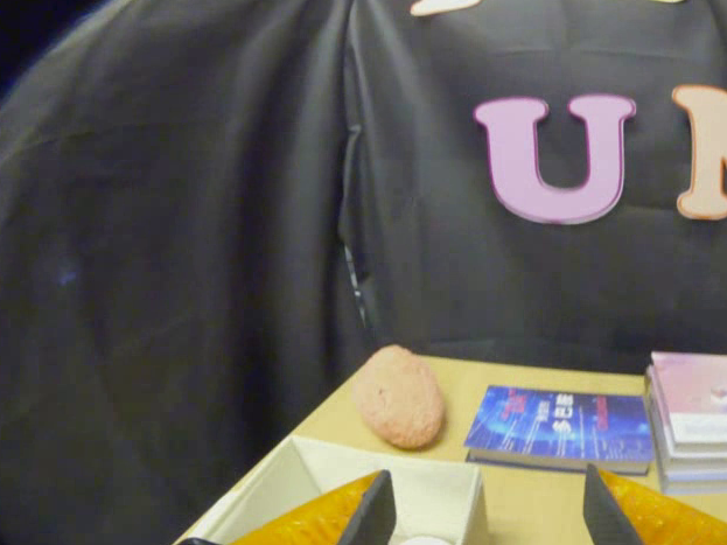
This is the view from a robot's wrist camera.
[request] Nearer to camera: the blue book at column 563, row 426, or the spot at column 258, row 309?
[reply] the blue book at column 563, row 426
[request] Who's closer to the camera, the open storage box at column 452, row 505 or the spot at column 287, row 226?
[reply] the open storage box at column 452, row 505
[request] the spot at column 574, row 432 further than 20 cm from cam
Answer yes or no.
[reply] yes
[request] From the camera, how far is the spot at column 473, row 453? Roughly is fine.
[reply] 46 cm
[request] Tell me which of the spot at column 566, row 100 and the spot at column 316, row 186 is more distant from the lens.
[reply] the spot at column 316, row 186
